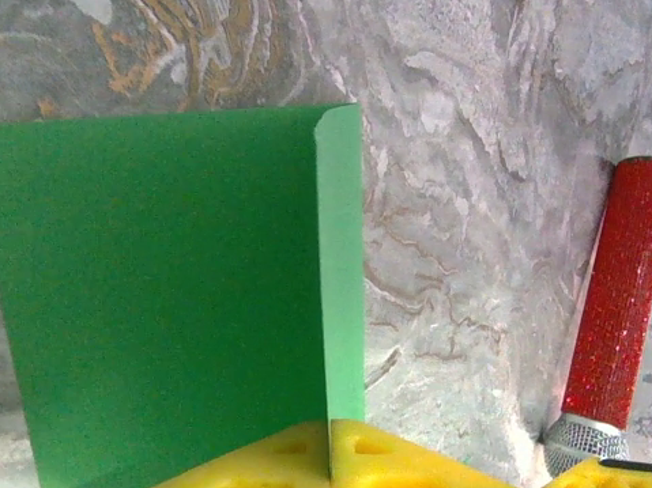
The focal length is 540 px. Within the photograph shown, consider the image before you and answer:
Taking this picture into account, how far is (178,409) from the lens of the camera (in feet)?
0.297

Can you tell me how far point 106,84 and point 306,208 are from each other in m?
0.049

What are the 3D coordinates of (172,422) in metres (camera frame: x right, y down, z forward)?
(-0.027, 0.031, 0.091)

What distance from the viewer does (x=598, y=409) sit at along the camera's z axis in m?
0.330

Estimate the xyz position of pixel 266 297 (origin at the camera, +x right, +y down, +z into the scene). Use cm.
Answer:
(-0.9, 0.8, 8.2)

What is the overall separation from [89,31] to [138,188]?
35 millimetres

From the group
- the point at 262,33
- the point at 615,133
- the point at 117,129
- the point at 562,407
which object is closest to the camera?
the point at 117,129

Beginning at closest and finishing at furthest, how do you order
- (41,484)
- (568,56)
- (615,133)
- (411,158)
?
(41,484) < (411,158) < (568,56) < (615,133)

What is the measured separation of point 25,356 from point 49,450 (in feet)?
0.063

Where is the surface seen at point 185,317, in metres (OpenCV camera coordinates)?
(-0.022, 0.012, 0.085)

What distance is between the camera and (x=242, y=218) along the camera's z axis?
0.260 feet

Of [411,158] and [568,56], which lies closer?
[411,158]

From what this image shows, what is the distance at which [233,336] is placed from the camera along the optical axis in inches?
3.35

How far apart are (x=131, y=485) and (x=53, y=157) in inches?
2.38

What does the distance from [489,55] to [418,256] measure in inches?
3.46

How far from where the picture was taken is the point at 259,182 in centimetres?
7.8

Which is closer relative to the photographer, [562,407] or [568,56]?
[568,56]

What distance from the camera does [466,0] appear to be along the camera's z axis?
19.4 cm

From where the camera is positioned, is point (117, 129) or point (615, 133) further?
point (615, 133)

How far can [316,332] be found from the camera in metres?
0.084

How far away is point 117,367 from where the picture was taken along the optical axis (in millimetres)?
89

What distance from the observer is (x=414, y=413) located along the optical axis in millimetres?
210
